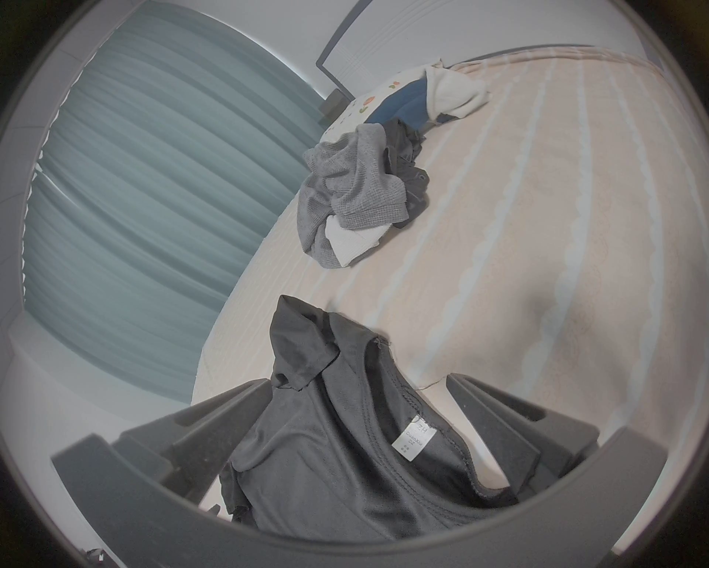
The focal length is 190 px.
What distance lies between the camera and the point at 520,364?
0.096m

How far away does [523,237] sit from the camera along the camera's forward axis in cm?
12.7

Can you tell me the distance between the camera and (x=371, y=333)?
17.7cm

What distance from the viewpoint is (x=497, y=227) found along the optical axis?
14.9 cm

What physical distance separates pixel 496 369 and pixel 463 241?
0.121 metres

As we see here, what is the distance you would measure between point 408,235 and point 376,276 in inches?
2.58

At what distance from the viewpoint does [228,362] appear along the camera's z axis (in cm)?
51.5

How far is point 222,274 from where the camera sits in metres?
1.307

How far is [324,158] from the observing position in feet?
0.800

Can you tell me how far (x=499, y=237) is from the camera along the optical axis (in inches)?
5.71

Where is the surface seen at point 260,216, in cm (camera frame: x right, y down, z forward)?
(-67.4, -49.3, 126.3)

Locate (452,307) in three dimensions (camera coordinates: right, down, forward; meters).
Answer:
(0.084, 0.020, 0.151)

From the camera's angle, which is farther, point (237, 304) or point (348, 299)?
point (237, 304)

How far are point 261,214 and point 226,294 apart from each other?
2.311ft

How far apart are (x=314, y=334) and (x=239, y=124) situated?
150.6 cm

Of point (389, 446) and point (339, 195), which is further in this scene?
point (339, 195)

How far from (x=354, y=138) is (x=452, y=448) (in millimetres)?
360

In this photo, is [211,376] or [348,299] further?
[211,376]

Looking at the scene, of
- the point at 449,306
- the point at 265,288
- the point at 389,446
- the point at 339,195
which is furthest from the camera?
the point at 265,288

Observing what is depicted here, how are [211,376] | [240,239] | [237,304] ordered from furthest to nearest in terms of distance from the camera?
[240,239] → [237,304] → [211,376]

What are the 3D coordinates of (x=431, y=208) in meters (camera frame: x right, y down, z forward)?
(0.100, -0.096, 0.224)

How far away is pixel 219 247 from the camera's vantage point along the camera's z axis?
1219mm

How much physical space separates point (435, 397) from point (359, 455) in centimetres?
8.5
